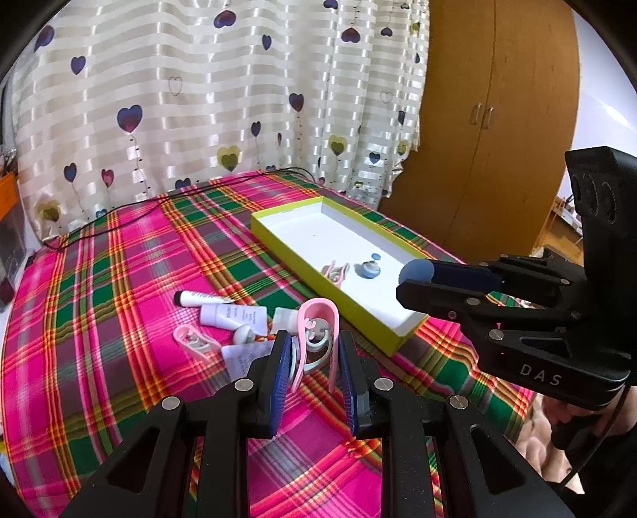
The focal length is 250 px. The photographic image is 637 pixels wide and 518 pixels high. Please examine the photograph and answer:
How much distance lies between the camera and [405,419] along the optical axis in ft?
0.200

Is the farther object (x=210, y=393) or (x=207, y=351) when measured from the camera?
(x=207, y=351)

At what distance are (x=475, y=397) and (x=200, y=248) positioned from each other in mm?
405

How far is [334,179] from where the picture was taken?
0.890 m

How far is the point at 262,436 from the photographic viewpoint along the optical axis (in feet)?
0.220

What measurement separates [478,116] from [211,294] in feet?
3.673

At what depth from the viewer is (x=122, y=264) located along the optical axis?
0.288 meters

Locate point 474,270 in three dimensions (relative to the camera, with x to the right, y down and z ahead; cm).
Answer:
(10.4, -0.3, 13.8)

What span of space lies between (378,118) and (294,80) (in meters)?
0.372

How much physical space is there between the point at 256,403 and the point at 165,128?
611 mm

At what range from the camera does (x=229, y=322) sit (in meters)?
0.229

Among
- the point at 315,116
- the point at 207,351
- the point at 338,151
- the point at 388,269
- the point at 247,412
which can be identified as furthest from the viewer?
the point at 338,151

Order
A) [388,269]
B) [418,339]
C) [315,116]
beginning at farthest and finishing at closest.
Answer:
[315,116] → [388,269] → [418,339]

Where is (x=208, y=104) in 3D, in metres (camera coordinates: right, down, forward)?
(-0.271, -0.424, 0.464)

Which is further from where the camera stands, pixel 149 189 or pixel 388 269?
pixel 149 189

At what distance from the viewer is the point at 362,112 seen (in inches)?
28.82

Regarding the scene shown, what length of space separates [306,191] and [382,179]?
579 millimetres

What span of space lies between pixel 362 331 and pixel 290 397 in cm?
10.2

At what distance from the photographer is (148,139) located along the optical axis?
0.404 m

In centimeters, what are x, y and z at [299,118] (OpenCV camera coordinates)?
(-5.5, -49.8, 67.2)

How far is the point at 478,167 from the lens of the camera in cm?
80.1

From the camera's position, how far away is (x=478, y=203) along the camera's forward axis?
2.843ft
